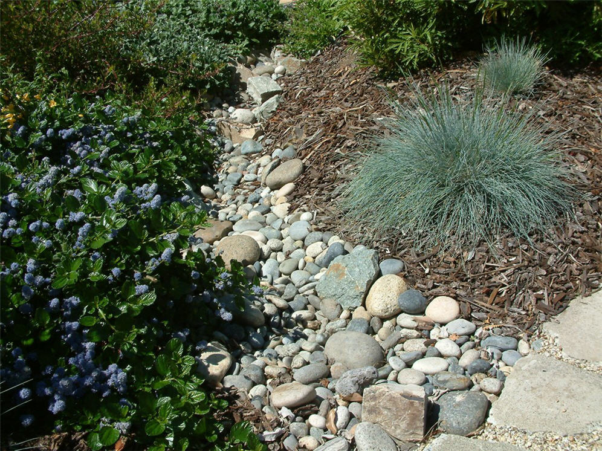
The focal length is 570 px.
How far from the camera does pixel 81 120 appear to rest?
3.98 meters

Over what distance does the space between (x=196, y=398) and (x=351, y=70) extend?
3.95 meters

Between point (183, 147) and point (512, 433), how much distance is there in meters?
3.43

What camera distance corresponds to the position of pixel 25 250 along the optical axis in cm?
245

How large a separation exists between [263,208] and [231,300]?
1363mm

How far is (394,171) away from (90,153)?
77.6 inches

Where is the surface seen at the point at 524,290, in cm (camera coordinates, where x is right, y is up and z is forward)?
(135, -39, 343)

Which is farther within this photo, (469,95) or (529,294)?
(469,95)

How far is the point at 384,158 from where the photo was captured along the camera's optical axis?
156 inches

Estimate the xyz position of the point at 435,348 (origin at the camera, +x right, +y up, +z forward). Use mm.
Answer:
(766, -701, 3238)

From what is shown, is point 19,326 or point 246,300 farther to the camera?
point 246,300

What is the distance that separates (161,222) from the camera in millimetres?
2742

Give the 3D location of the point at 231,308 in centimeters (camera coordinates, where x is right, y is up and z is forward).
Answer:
(-41, -49, 336)

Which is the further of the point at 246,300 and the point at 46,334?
the point at 246,300

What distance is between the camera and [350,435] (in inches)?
107

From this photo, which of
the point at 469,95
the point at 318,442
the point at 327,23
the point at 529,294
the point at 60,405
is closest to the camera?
the point at 60,405

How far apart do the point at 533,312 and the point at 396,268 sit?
0.85 meters

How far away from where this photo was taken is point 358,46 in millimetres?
5348

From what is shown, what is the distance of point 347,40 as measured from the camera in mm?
5988

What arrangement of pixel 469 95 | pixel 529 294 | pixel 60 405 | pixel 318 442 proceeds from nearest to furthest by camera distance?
pixel 60 405
pixel 318 442
pixel 529 294
pixel 469 95

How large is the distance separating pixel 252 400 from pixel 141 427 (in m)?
0.65

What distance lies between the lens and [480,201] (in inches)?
144

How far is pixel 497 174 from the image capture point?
146 inches
